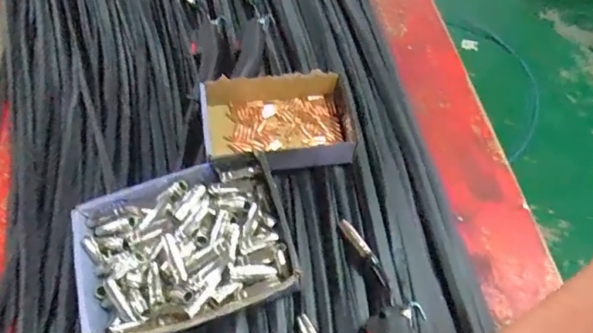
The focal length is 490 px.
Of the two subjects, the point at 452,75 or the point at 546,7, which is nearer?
the point at 452,75

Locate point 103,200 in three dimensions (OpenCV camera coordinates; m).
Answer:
(-0.249, 0.044, 0.636)

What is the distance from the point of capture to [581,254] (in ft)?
4.614

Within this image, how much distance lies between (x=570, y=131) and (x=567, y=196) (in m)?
0.256

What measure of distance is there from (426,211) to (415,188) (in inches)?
1.46

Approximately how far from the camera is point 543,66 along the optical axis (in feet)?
5.780

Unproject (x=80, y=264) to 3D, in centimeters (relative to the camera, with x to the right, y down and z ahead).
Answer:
(-26.3, 12.0, 60.2)

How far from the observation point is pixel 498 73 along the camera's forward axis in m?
1.711

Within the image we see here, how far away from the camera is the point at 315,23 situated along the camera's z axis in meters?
0.847

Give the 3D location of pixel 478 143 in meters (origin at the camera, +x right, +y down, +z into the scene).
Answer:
(0.273, -0.034, 0.742)

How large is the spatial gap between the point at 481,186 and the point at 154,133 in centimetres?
50.4

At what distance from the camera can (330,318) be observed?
1.901 feet

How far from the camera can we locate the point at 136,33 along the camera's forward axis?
89.1cm

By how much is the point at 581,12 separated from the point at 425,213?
1684mm

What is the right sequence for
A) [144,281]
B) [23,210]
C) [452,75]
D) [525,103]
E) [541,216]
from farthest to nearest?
1. [525,103]
2. [541,216]
3. [452,75]
4. [23,210]
5. [144,281]

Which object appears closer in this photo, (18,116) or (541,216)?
(18,116)

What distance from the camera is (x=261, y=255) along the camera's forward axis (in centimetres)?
57.6

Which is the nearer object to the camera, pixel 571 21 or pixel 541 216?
pixel 541 216

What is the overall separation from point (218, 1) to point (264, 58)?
0.564 feet

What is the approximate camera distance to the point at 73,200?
707 millimetres

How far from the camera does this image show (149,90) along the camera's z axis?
82.8 centimetres

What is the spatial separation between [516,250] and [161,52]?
653mm

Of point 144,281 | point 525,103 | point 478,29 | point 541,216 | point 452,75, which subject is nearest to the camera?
point 144,281
